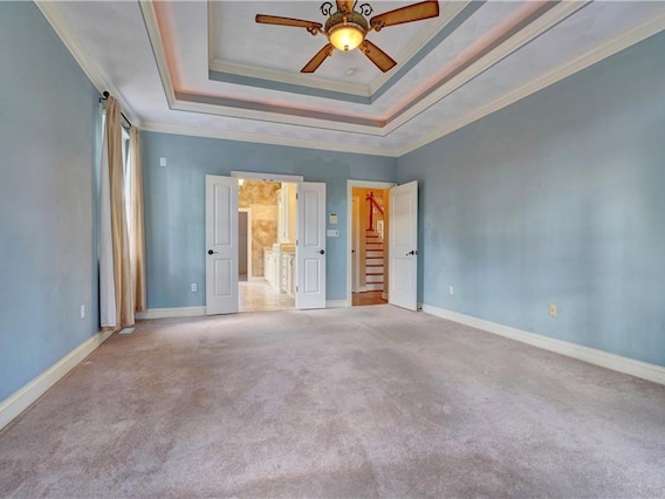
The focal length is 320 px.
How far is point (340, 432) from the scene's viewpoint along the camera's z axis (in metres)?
1.81

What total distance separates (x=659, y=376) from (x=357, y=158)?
4628mm

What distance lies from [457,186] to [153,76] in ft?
13.0

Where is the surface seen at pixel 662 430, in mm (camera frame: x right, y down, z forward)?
(1903, 1045, 1837)

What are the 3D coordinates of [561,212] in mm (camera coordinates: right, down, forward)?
(2287, -367, 3179)

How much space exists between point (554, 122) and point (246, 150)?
406 centimetres

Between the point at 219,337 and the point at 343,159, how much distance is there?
3569 mm

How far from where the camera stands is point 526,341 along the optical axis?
350cm

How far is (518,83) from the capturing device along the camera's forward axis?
3.45 metres

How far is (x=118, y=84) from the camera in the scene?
3.48 m

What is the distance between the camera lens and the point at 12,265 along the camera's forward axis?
6.44 feet

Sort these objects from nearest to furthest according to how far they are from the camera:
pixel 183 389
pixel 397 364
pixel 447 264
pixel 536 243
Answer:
pixel 183 389, pixel 397 364, pixel 536 243, pixel 447 264

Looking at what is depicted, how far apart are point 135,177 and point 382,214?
5735 mm

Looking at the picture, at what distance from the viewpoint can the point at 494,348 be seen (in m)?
3.31

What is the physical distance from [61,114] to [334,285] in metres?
4.10

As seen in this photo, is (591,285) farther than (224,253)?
No

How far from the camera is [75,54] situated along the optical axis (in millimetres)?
2769

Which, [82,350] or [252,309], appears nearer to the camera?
[82,350]

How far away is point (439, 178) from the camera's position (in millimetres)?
4875

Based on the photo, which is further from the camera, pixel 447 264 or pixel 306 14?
pixel 447 264

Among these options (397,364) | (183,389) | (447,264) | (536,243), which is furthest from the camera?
(447,264)

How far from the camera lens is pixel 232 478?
57.1 inches

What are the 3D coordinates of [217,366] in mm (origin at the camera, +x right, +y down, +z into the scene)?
(-1010, 1022, 2791)
